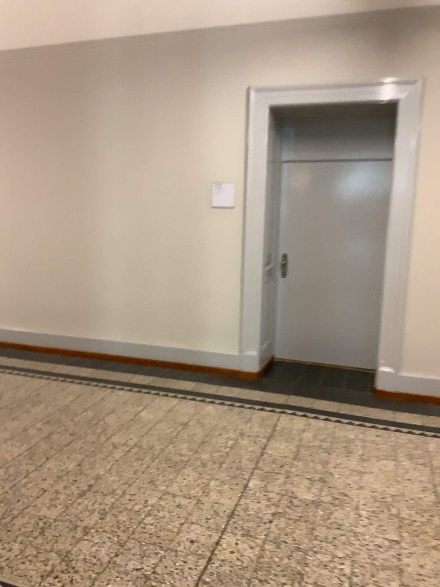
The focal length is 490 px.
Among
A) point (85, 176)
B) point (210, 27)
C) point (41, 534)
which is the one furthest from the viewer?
point (85, 176)

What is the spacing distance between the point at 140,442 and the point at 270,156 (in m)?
2.53

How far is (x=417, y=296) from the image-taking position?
3.85 metres

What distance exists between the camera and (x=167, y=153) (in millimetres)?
4441

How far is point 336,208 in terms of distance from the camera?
4641mm

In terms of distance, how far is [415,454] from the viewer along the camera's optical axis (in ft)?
10.1

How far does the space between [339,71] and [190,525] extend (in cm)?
338

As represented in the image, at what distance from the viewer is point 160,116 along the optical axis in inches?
174

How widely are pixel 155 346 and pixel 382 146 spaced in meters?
2.79

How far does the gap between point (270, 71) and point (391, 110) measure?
3.77ft

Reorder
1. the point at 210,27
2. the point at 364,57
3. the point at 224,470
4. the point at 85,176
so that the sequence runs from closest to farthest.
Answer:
the point at 224,470 < the point at 364,57 < the point at 210,27 < the point at 85,176

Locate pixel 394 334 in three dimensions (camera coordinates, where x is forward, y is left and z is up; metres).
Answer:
(3.95, -1.41, -0.38)

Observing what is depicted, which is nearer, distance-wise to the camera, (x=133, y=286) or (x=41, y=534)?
(x=41, y=534)

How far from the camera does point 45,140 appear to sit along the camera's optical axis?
4.81m

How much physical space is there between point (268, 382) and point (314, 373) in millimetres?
548

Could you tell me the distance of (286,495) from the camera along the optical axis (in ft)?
8.57

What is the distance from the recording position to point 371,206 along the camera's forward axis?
4.53 metres

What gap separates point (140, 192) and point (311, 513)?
3166 mm

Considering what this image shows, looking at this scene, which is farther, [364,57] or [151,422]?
[364,57]

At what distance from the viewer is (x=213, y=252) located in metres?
4.44

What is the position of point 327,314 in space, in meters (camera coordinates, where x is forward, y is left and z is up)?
(4.82, -1.07, -0.27)

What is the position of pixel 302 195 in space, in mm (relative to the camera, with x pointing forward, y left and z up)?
(4711, -800, 883)

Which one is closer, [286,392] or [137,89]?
[286,392]
